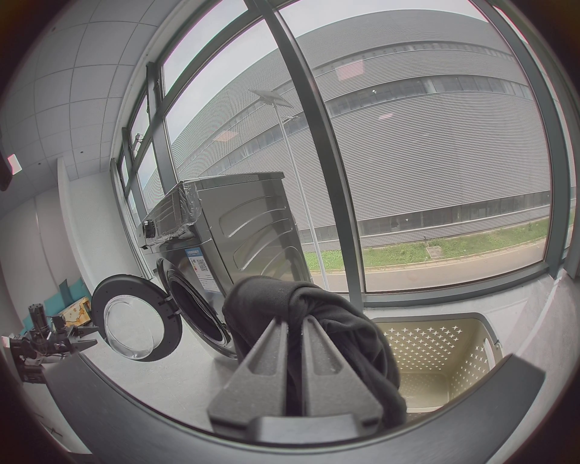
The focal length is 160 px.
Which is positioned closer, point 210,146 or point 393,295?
point 393,295

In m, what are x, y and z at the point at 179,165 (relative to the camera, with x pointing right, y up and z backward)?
(-1.080, 0.647, -1.271)

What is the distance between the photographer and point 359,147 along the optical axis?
0.606 m

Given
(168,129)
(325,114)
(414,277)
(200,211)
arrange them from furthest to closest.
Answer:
(168,129) → (414,277) → (325,114) → (200,211)

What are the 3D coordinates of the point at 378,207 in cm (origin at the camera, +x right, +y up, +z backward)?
(41.3, 11.3, -67.3)

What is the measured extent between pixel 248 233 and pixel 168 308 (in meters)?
0.564

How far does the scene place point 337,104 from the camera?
0.569 meters

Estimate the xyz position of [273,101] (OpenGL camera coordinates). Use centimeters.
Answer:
(-8.9, 71.6, -70.4)

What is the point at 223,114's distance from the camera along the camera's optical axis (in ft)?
2.848

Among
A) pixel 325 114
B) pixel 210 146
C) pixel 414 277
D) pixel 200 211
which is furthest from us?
pixel 210 146

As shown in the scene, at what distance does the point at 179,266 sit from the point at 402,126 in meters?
0.944

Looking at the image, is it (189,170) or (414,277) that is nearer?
(414,277)

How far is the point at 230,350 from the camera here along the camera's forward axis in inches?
18.57

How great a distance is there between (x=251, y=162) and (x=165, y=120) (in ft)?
4.525

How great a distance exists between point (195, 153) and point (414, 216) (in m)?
1.574

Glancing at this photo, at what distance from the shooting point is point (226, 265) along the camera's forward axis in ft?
1.029

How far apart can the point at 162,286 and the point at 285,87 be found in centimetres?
118.2

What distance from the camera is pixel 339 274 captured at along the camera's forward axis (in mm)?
888

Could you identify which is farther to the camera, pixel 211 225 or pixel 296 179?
pixel 296 179

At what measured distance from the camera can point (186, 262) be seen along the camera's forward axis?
1.061ft

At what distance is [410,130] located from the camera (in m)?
0.489

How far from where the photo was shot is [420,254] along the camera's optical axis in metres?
0.655

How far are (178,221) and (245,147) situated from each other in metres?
0.801
